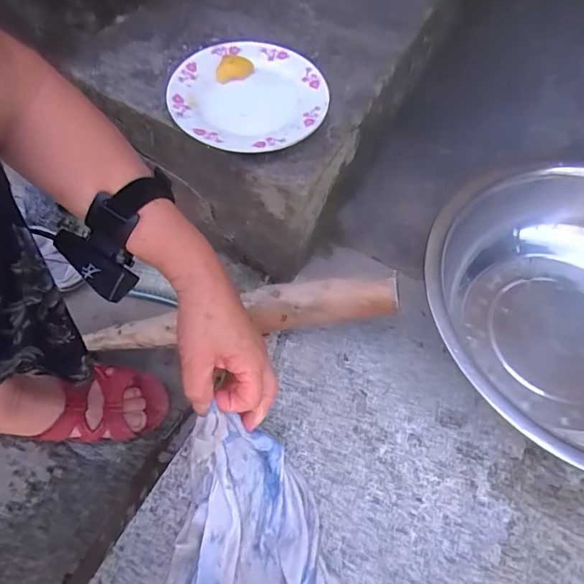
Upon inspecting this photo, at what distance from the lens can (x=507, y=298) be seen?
0.600 m

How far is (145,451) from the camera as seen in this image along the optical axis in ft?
1.869

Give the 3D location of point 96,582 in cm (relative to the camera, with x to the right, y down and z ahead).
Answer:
(-19.1, 28.5, 44.5)

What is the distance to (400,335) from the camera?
1.876 feet

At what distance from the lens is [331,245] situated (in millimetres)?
626

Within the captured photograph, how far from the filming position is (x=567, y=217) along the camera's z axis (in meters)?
0.567

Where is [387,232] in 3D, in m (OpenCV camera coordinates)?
(0.134, -0.082, 0.641)

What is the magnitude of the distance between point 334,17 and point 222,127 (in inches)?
10.27

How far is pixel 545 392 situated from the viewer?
0.536 meters

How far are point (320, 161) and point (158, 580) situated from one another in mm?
454

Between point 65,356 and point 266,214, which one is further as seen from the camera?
point 266,214

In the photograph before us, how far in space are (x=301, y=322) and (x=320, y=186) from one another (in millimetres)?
155

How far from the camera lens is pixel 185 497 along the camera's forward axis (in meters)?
0.482

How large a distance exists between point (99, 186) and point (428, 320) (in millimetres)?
413

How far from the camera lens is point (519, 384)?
0.543 m

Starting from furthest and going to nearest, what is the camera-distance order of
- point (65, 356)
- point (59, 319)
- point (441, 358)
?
point (441, 358) > point (65, 356) > point (59, 319)

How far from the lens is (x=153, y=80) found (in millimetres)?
539

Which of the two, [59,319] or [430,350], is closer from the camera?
[59,319]

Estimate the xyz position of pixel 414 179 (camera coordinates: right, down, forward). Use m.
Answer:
(0.184, -0.169, 0.693)

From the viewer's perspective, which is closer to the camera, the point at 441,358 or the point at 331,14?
the point at 441,358

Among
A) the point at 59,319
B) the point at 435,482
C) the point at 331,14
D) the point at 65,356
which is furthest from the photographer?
the point at 331,14

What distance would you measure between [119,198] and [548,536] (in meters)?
0.523

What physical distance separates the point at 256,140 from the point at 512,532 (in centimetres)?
48.4
